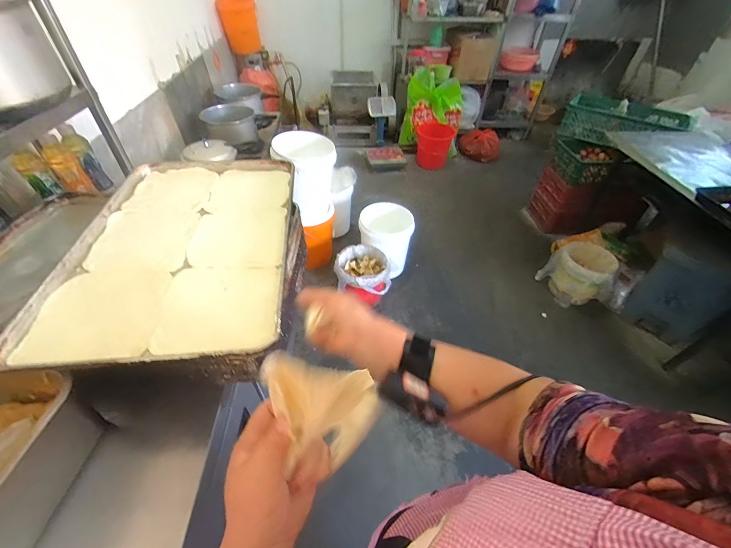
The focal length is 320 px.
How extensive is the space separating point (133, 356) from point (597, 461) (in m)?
0.565

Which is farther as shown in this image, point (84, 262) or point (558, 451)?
point (84, 262)

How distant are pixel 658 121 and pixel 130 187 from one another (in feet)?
8.227

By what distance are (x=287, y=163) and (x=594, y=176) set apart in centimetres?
194.7

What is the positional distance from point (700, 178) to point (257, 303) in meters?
1.900

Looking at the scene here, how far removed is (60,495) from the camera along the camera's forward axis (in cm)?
49.6

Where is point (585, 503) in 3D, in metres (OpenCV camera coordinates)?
(0.144, 0.150, 0.211)

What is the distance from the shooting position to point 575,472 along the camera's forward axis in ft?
0.807

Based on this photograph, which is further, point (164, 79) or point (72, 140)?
point (164, 79)

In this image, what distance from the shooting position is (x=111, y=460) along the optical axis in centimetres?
57.3

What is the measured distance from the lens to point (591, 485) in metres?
0.234

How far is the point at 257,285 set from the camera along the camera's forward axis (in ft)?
1.943

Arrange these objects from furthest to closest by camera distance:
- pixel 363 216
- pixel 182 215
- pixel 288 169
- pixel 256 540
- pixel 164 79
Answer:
pixel 164 79
pixel 363 216
pixel 288 169
pixel 182 215
pixel 256 540

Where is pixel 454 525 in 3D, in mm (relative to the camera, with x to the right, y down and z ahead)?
(73, 206, 265)

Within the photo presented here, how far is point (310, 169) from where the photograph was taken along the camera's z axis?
5.144ft

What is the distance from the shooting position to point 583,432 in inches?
10.15

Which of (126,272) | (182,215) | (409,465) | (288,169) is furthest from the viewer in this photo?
(409,465)

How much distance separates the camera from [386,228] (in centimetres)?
175.1

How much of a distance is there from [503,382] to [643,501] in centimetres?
17.0

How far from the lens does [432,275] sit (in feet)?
6.027

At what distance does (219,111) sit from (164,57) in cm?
48.5

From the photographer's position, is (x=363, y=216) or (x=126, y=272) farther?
(x=363, y=216)

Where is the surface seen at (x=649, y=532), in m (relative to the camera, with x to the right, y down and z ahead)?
(0.151, 0.137, 0.171)
